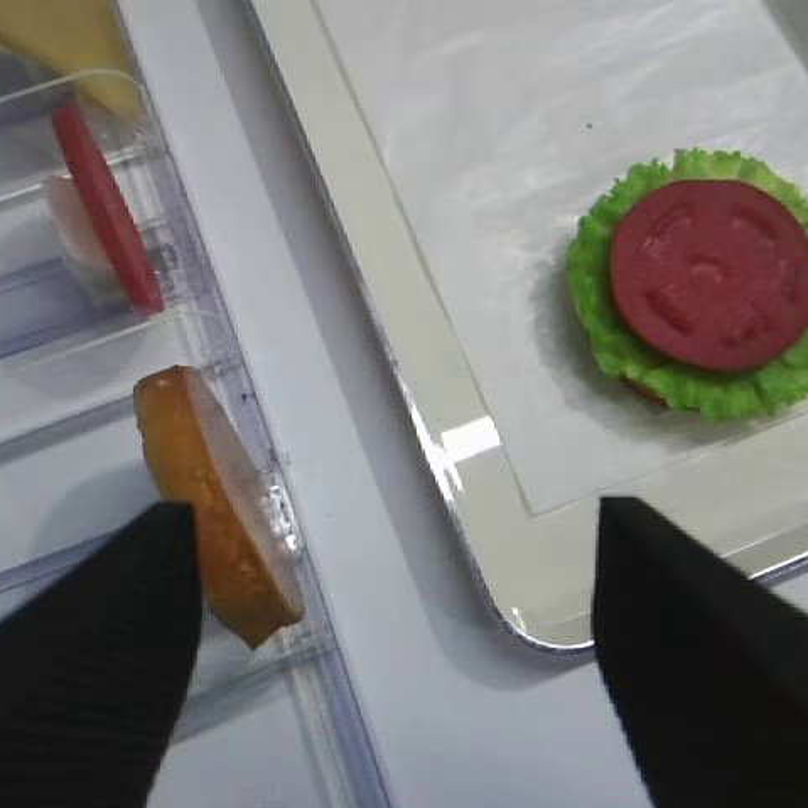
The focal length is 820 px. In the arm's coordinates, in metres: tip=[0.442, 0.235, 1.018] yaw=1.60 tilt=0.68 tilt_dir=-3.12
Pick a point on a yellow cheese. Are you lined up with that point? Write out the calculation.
Yellow cheese: at (64, 34)
Where the gripper would land if it went straight down: (385, 598)
Error right in the image: about -0.128 m
Error up in the image: about 0.218 m
Image right, in the arm's axes = (cos(yaw), sin(yaw)) = (cos(1.60), sin(1.60)) = (-0.029, 1.000)
Image up, in the arm's axes = (-sin(yaw), cos(yaw)) = (-1.000, -0.029)
Move = error right * image right + error up * image up = -0.128 * (-0.029, 1.000) + 0.218 * (-1.000, -0.029) = (-0.214, -0.134) m
New position = tip + move = (0.442, 0.235) + (-0.214, -0.134) = (0.228, 0.101) m
Length of the move = sqrt((-0.214)^2 + (-0.134)^2) = 0.252 m
Lined up (within 0.02 m)? 0.252 >= 0.02, so no
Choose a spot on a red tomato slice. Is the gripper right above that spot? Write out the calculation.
Red tomato slice: at (717, 277)
Where the gripper would land if it went straight down: (385, 598)
Error right in the image: about 0.132 m
Error up in the image: about 0.120 m
Image right, in the arm's axes = (cos(yaw), sin(yaw)) = (cos(1.60), sin(1.60)) = (-0.029, 1.000)
Image up, in the arm's axes = (-sin(yaw), cos(yaw)) = (-1.000, -0.029)
Move = error right * image right + error up * image up = 0.132 * (-0.029, 1.000) + 0.120 * (-1.000, -0.029) = (-0.124, 0.129) m
New position = tip + move = (0.442, 0.235) + (-0.124, 0.129) = (0.318, 0.364) m
Length of the move = sqrt((-0.124)^2 + 0.129^2) = 0.179 m
Lined up (within 0.02 m)? 0.179 >= 0.02, so no
